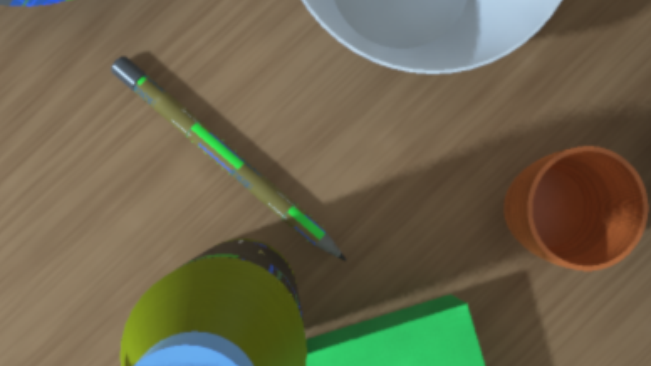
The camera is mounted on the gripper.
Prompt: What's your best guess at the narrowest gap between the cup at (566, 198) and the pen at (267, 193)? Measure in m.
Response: 0.080

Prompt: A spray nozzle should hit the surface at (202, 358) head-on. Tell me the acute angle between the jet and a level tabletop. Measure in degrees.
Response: 89

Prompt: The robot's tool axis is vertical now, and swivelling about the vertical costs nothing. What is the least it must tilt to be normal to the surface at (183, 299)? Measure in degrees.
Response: 68

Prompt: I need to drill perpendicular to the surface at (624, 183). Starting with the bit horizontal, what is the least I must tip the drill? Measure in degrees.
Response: 2

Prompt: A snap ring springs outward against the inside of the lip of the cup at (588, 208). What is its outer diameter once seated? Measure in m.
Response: 0.050

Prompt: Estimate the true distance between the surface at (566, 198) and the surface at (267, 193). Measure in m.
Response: 0.150

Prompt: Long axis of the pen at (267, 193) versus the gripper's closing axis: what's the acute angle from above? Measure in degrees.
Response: 41

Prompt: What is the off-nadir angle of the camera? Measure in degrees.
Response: 4

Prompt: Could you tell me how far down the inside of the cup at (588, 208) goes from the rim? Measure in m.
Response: 0.041

